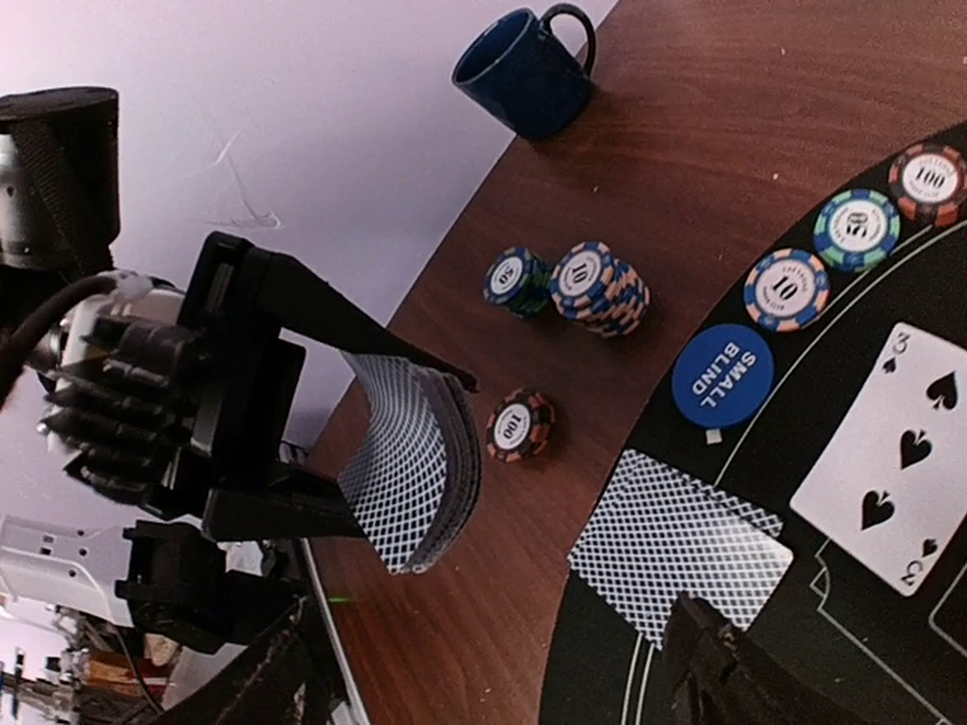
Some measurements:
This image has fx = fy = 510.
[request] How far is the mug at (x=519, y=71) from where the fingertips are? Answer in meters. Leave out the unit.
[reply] 0.373
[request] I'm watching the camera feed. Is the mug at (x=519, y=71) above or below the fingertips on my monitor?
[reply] Above.
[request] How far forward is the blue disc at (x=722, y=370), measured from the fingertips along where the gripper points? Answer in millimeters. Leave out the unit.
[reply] 126
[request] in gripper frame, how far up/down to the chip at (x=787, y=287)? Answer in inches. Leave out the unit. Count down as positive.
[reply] -1.4
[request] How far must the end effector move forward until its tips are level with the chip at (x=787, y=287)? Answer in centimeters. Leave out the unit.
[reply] 12.9
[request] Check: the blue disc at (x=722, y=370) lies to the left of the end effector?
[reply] No.
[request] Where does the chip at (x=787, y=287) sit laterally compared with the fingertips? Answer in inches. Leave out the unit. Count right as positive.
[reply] 5.0
